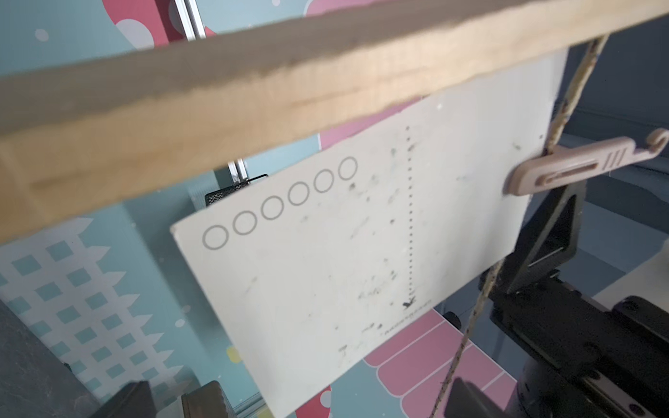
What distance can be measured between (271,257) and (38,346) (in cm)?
64.4

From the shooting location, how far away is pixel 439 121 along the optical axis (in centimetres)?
10.7

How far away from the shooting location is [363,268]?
0.390 ft

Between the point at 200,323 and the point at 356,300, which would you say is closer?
the point at 356,300

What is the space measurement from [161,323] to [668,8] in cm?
79.5

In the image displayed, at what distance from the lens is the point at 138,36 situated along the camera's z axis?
44.7 centimetres

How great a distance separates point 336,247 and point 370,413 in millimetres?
968

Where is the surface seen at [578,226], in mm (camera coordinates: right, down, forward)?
(147, 11, 217)

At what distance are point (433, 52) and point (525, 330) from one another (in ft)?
0.683

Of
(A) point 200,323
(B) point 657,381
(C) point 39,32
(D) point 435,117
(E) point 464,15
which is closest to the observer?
(E) point 464,15

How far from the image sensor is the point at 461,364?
1.009 m

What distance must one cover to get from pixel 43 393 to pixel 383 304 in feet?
2.013

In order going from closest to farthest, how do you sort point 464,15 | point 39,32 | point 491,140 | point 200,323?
1. point 464,15
2. point 491,140
3. point 39,32
4. point 200,323

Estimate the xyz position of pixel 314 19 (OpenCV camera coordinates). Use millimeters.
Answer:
(-4, -34, 63)

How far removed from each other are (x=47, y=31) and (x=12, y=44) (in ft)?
0.146

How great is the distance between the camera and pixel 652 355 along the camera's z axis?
198mm

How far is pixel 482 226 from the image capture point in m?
0.152

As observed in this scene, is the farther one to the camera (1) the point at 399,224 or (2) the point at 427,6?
(1) the point at 399,224

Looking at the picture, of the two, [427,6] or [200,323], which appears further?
[200,323]

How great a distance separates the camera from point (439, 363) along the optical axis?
3.330 ft

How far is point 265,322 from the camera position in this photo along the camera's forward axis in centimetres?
10.1

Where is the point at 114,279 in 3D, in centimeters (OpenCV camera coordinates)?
(-42.3, 12.7, 56.9)

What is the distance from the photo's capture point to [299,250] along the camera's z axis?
0.320ft
